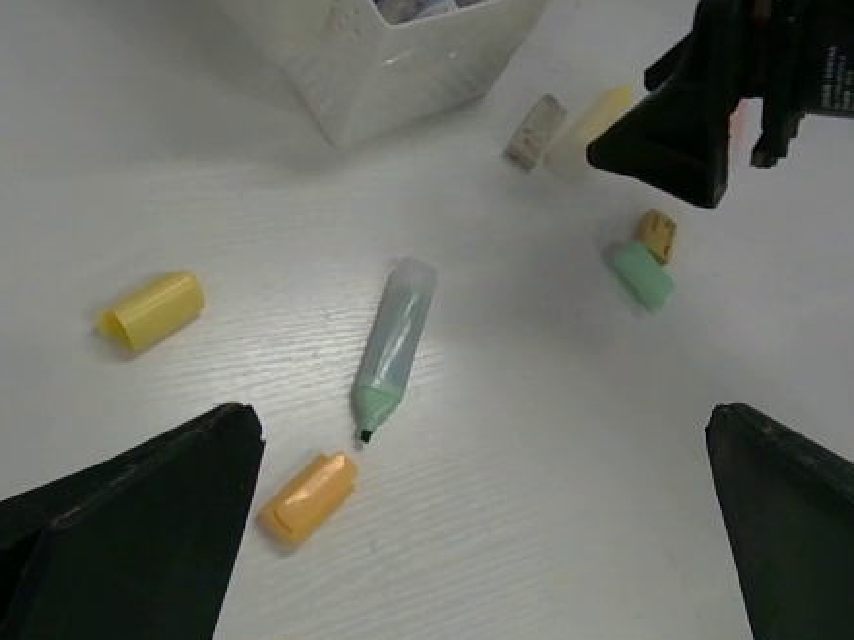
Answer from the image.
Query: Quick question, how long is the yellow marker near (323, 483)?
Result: About 4.7cm.
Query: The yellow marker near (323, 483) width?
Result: About 2.4cm.
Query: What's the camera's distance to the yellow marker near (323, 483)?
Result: About 34.5cm.
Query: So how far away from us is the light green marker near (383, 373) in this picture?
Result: About 38.0cm.
